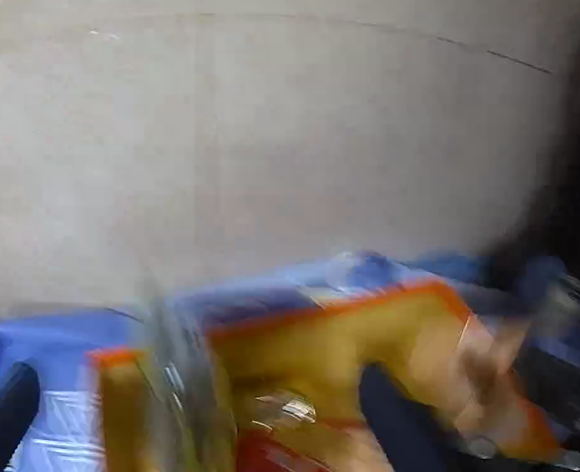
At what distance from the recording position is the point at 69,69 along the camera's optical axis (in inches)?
10.24

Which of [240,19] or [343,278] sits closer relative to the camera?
[240,19]

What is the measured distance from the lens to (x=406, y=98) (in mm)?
374

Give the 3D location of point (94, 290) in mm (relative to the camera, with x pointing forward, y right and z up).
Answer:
(401, -221, -63)

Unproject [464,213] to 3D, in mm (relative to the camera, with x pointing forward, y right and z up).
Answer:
(503, 245, 32)

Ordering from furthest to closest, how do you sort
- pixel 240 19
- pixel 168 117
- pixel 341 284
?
pixel 341 284 → pixel 168 117 → pixel 240 19

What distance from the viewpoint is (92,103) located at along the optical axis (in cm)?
28.4

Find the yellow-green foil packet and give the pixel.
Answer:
[185,411]

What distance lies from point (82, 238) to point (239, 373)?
21.0cm

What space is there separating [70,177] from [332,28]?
0.910 feet

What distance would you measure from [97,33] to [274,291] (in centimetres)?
33.1

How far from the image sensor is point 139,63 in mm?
279

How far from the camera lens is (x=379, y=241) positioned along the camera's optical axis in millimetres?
483

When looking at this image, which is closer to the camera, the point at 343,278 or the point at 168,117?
the point at 168,117

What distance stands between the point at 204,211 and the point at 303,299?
158mm

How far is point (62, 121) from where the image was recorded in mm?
283

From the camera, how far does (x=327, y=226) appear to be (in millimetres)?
443

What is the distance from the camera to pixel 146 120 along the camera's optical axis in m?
0.311
